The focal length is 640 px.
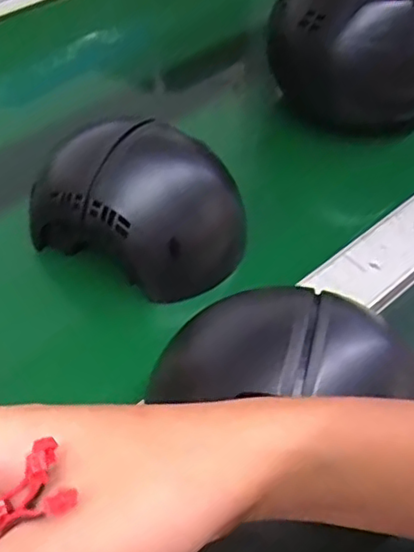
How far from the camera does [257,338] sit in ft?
0.899

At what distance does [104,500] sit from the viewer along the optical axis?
153mm

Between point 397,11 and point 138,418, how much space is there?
0.336 metres

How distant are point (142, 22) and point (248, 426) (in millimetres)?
694

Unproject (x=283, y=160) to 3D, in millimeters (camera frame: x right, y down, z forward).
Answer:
(59, -89, 513)

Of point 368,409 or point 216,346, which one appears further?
point 216,346

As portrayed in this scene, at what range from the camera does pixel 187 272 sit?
35.3 centimetres

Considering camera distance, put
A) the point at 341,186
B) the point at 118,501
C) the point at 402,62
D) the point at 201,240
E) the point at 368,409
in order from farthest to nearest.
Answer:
the point at 341,186, the point at 402,62, the point at 201,240, the point at 368,409, the point at 118,501

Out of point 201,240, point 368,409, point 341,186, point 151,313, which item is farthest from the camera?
point 341,186

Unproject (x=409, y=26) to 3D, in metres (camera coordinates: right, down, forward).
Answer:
(0.124, -0.152, 0.414)

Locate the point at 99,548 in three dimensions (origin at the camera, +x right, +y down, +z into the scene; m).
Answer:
(-0.026, 0.065, 0.148)

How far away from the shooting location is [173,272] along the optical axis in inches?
13.78

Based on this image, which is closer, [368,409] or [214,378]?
[368,409]

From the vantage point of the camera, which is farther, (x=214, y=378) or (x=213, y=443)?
(x=214, y=378)

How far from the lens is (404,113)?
1.514 feet

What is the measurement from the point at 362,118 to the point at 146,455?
36.6 centimetres

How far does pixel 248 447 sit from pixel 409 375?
0.425ft

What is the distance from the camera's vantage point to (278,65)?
0.470 meters

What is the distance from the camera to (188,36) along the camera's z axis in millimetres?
820

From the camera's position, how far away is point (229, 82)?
522 mm

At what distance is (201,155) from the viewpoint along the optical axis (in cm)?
37.0

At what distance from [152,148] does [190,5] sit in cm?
50.9

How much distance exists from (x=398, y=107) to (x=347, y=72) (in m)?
0.045
